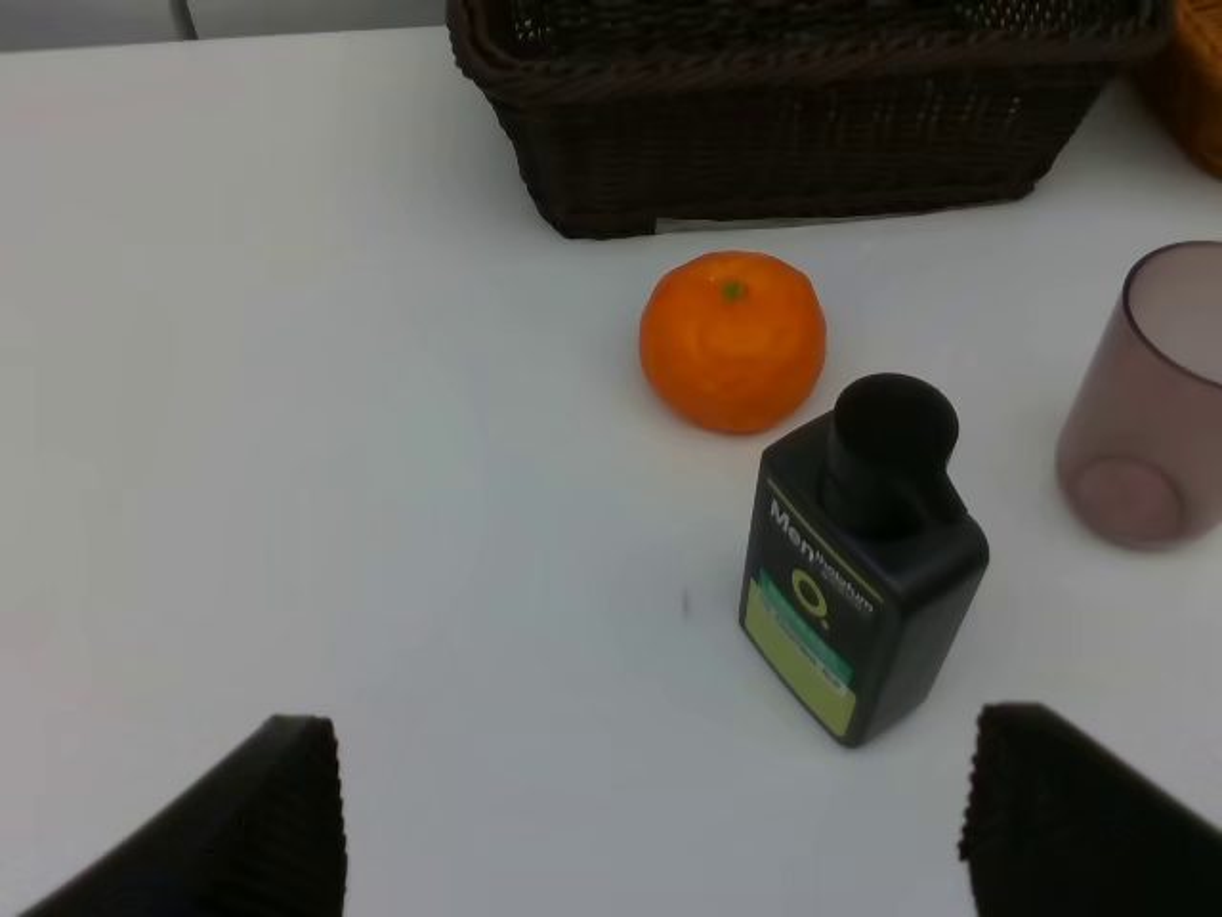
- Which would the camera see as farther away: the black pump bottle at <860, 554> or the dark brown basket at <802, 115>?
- Looks like the dark brown basket.
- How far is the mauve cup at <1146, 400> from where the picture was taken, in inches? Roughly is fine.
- Depth: 15 in.
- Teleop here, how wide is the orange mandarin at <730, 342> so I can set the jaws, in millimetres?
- About 72 mm.
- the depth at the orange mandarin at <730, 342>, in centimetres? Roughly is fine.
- Depth: 44 cm.
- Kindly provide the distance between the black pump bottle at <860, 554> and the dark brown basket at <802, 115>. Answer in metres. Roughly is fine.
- The distance is about 0.24 m.
